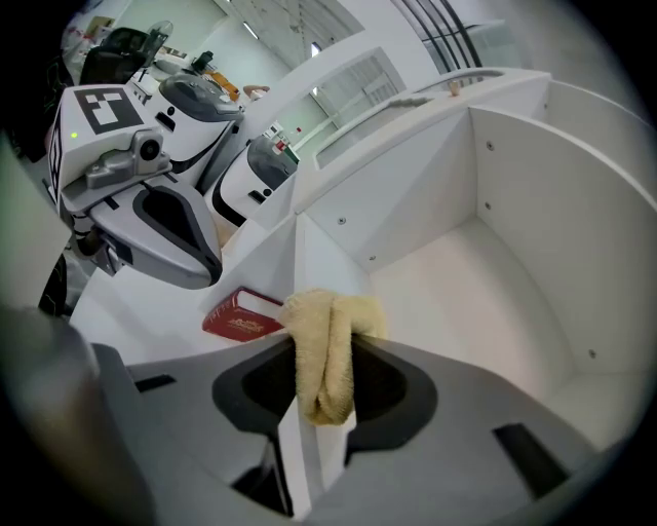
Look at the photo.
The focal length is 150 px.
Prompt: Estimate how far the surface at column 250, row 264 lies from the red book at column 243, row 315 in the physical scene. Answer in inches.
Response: 6.0 in

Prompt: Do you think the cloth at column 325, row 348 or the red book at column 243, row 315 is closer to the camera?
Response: The cloth

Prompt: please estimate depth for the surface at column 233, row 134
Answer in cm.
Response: 95.7 cm

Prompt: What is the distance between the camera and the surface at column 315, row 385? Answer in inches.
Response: 3.2 in

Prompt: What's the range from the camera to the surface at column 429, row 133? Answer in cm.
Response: 15.4 cm

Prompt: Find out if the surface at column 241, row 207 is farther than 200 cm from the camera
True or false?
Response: False

